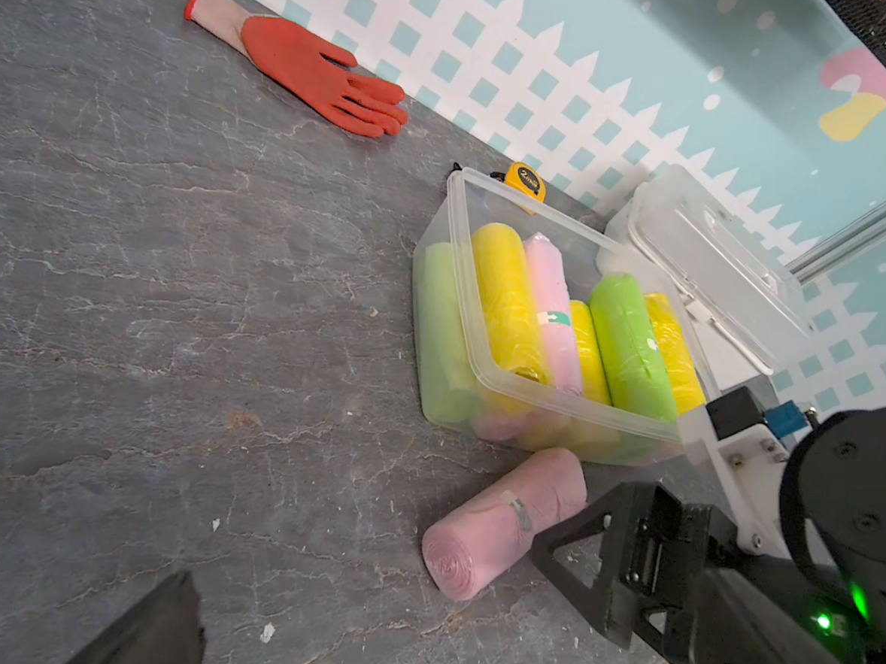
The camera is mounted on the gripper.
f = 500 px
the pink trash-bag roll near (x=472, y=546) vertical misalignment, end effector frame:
down 15.8 cm
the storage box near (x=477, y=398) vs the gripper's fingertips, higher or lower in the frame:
higher
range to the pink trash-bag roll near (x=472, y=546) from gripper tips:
21.8 cm
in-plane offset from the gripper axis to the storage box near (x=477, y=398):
right 2.4 cm, down 11.0 cm
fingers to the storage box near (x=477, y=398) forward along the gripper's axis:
22.1 cm
